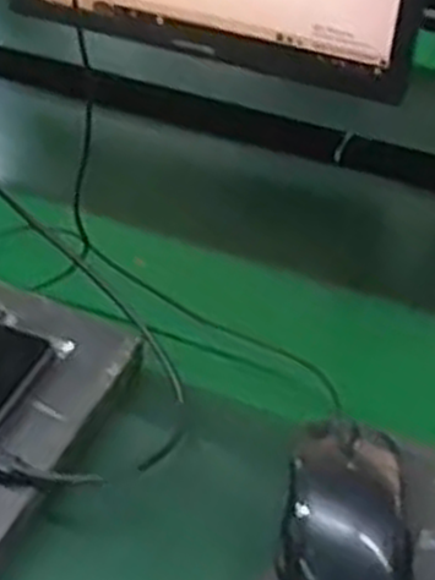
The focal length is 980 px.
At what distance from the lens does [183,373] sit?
593 mm

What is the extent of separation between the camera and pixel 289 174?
2.958 ft

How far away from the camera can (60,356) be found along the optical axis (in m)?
0.566

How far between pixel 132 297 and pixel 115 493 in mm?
126

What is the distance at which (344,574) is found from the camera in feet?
1.540

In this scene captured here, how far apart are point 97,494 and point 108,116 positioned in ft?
1.466

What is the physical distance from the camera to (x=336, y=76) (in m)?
0.797

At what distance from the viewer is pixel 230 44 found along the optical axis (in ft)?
2.688

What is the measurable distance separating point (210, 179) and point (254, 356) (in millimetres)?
347

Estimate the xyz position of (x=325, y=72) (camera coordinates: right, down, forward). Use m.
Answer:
(0.089, -0.179, 0.798)

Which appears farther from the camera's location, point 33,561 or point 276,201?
point 276,201

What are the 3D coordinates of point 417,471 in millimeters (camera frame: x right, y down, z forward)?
(105, 95, 521)

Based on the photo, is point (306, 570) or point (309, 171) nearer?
point (306, 570)

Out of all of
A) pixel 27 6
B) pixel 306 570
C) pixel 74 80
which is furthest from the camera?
pixel 74 80

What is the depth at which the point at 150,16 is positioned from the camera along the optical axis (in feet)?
2.717

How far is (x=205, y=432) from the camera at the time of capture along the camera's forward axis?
0.571m

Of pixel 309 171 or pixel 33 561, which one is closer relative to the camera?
pixel 33 561

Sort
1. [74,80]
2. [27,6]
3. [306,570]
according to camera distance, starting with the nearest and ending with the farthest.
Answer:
[306,570] → [27,6] → [74,80]

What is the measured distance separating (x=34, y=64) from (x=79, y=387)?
0.479m

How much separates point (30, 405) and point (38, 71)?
0.491 metres

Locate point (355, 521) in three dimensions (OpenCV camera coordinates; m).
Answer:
(0.068, 0.113, 0.487)

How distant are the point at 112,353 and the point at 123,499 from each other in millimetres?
86

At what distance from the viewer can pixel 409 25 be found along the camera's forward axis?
0.762 m
